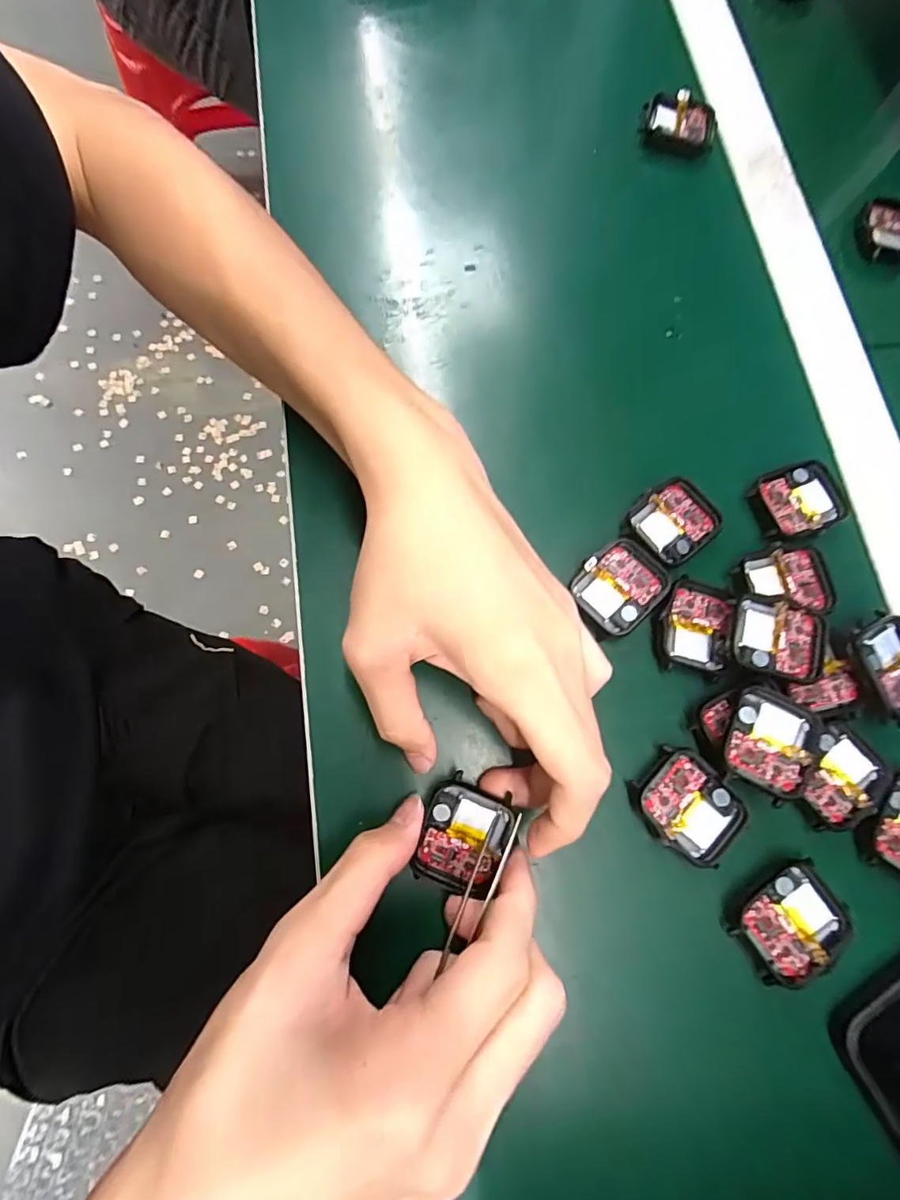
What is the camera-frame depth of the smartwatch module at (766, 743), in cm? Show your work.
Opposite edges: (787, 700), (750, 784)
Actual span parallel to the image plane ≈ 4.1 cm
Apparent span = √((787 - 750)² + (784 - 700)²) = 92 px
Focal length ≈ 510 px
Depth = focal length · actual span / apparent span = 510 · 4.1 / 92 = 22.7 cm
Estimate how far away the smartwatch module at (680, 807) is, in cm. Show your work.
Opposite edges: (629, 784), (716, 863)
Actual span parallel to the image plane ≈ 5.3 cm
Apparent span = √((716 - 629)² + (863 - 784)²) = 118 px
Depth = focal length · actual span / apparent span = 510 · 5.3 / 118 = 22.9 cm
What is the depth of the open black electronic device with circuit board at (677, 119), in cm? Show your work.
Opposite edges: (640, 125), (716, 124)
Actual span parallel to the image plane ≈ 5.0 cm
Apparent span = √((716 - 640)² + (125 - 124)²) = 76 px
Depth = focal length · actual span / apparent span = 510 · 5.0 / 76 = 33.6 cm
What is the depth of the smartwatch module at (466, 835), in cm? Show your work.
Opposite edges: (490, 795), (451, 896)
Actual span parallel to the image plane ≈ 4.6 cm
Apparent span = √((490 - 451)² + (896 - 795)²) = 108 px
Depth = focal length · actual span / apparent span = 510 · 4.6 / 108 = 21.7 cm
